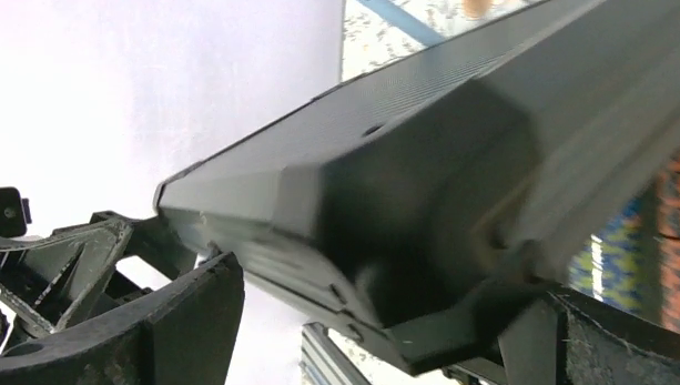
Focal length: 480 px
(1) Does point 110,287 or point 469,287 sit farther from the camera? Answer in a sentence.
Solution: In terms of distance to the camera, between point 110,287 and point 469,287 the larger belongs to point 110,287.
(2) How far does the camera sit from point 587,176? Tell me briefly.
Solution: Point 587,176 lies at roughly 11 cm from the camera.
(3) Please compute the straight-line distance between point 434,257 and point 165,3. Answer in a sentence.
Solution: A straight line from point 434,257 to point 165,3 would be 61 cm long.
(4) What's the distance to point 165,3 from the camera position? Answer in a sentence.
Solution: The estimated depth of point 165,3 from the camera is 60 cm.
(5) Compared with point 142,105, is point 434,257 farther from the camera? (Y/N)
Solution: N
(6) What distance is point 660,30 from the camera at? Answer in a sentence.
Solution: Judging by eye, point 660,30 is 12 cm from the camera.
